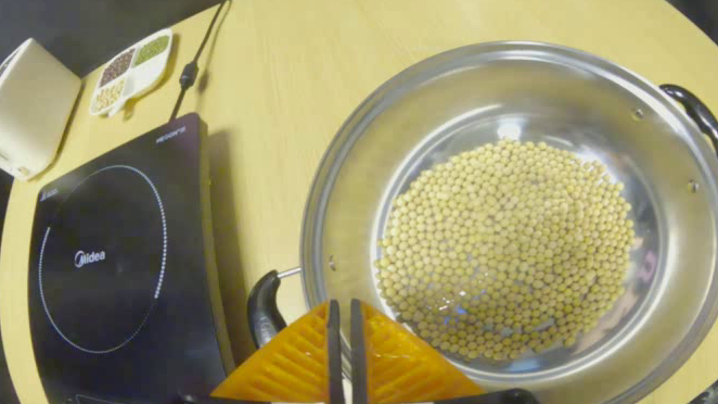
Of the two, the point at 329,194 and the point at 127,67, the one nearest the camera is the point at 329,194.
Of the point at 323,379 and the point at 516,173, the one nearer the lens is the point at 323,379.
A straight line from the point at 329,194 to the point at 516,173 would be 15.0 centimetres long.
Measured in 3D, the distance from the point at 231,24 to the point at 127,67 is 19.1 centimetres.
